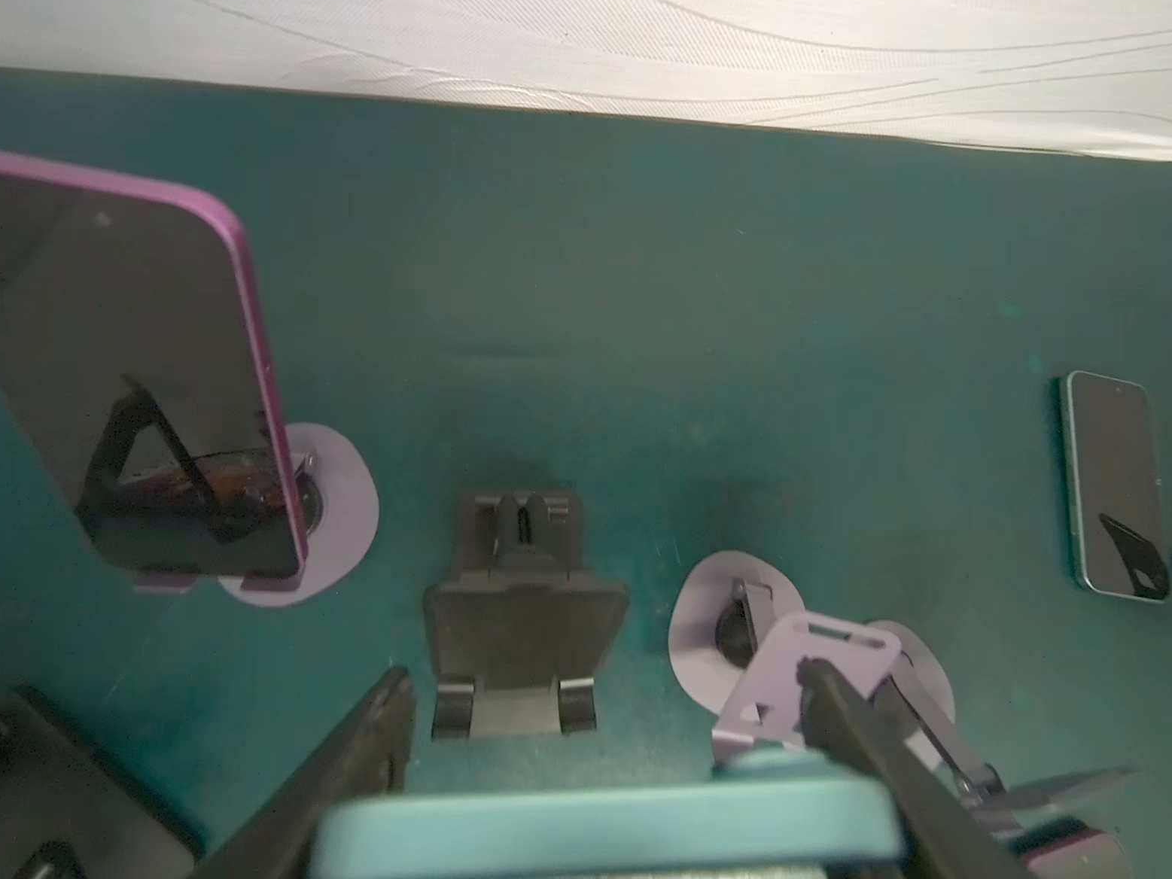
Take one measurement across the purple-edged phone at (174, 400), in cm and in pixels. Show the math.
Real span: about 15.2 cm
Edge pixels: (29, 157), (285, 587)
Span in pixels = sqrt((285 - 29)^2 + (587 - 157)^2) = 500 px
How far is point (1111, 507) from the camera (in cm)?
35.4
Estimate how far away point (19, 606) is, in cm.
23.5
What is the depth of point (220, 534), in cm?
18.7
